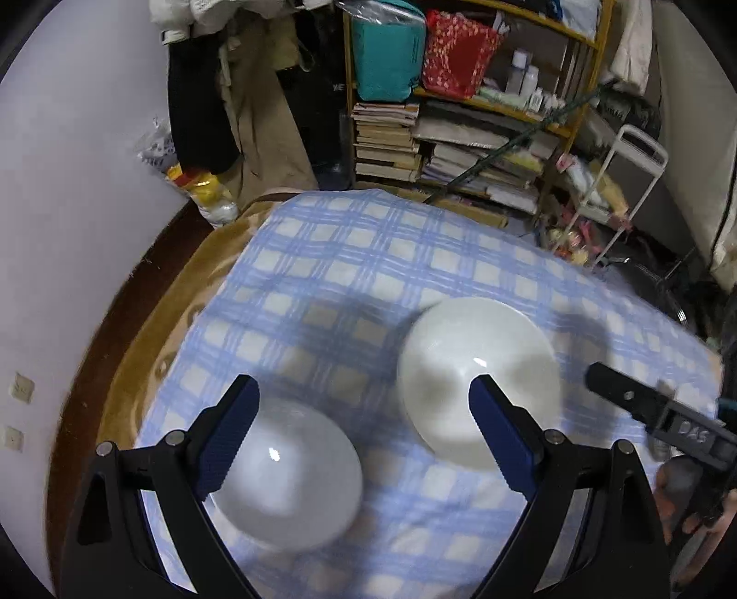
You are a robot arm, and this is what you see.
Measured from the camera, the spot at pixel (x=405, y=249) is 317 millimeters away.
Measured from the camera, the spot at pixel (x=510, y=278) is 295 millimeters away.
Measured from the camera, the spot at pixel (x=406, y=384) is 187 millimeters away.
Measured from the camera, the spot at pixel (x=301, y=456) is 186 millimeters away.
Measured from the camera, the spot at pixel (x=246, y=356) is 254 millimeters away.
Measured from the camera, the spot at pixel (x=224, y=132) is 644 millimeters away.
